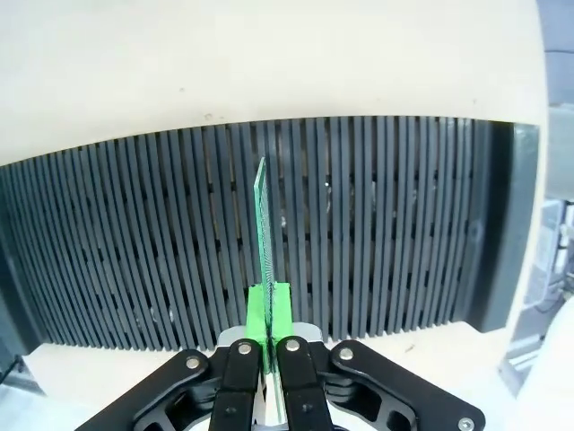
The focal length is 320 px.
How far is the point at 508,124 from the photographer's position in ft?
0.62

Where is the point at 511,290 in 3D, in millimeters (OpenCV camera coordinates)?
(188, 56, 224)

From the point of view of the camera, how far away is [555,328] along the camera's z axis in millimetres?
325

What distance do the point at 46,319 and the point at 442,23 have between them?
43.1cm

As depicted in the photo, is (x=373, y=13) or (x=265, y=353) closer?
(x=265, y=353)

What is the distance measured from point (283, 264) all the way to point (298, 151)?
0.264 ft

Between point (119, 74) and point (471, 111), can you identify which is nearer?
point (119, 74)

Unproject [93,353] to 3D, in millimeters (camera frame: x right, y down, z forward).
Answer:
(-197, 131, 270)

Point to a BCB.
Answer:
(263,235)

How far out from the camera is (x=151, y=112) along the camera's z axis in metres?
0.21

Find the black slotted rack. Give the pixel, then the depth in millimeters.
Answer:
[386,224], 224 millimeters

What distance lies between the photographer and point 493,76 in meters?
0.21

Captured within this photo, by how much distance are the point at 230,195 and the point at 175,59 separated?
106 millimetres

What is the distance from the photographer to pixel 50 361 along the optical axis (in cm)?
27.9

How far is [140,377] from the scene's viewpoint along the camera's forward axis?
274mm

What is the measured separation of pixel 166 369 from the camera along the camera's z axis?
9.2 centimetres

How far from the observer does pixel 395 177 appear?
21.6cm

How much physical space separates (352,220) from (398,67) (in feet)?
0.39

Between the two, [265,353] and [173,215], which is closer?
[265,353]
